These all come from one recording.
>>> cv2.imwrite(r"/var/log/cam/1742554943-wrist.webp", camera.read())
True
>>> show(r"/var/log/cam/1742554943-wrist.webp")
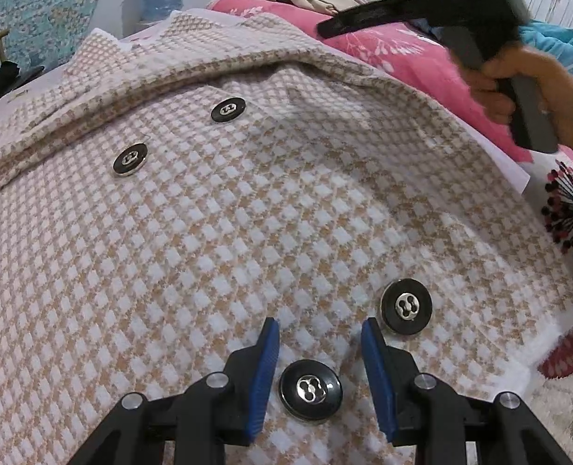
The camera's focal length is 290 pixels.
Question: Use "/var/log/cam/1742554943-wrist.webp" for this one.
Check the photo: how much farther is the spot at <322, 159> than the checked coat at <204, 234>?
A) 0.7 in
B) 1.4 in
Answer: B) 1.4 in

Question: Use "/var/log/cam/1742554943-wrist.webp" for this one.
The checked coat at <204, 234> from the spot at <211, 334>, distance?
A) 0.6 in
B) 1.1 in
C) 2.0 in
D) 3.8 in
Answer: C) 2.0 in

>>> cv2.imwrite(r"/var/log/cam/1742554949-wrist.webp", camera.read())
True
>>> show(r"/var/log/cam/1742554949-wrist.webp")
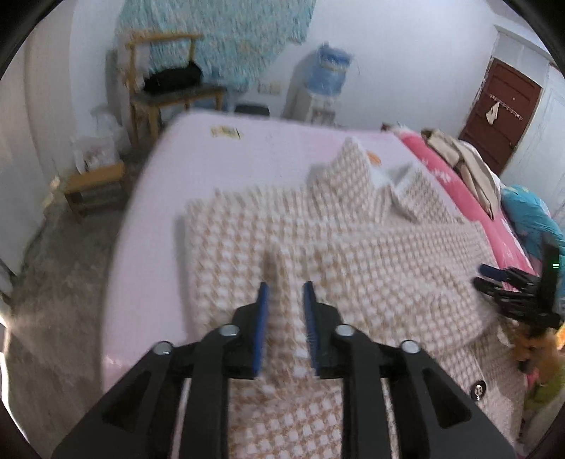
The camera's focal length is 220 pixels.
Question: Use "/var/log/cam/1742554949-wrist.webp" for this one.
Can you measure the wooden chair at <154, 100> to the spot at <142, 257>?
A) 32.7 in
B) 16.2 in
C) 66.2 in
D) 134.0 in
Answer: A) 32.7 in

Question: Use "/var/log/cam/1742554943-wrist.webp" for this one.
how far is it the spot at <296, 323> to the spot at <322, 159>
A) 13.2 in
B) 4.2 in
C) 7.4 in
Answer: B) 4.2 in

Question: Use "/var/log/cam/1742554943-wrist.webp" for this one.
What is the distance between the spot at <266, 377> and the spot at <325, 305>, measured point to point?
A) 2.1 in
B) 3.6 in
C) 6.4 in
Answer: A) 2.1 in

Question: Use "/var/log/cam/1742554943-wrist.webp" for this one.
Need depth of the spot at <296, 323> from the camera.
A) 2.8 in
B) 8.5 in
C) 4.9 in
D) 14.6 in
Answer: C) 4.9 in

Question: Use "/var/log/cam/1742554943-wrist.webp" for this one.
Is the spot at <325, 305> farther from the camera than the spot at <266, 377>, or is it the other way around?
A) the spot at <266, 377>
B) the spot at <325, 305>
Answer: B) the spot at <325, 305>

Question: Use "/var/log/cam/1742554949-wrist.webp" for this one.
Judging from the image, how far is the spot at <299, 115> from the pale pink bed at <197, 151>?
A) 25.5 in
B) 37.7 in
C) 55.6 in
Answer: C) 55.6 in

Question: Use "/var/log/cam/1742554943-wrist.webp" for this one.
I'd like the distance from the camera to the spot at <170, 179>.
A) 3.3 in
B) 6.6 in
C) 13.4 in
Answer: B) 6.6 in

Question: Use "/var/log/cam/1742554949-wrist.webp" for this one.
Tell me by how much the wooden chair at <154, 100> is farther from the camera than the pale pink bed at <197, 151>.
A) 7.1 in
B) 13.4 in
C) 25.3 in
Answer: B) 13.4 in

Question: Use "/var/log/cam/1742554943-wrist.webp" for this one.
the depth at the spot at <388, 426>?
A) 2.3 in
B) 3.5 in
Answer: A) 2.3 in

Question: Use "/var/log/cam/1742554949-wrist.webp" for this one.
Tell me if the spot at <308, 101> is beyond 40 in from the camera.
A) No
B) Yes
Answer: B) Yes

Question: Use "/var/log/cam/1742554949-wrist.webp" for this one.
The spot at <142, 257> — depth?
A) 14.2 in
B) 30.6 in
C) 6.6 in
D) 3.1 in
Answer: C) 6.6 in

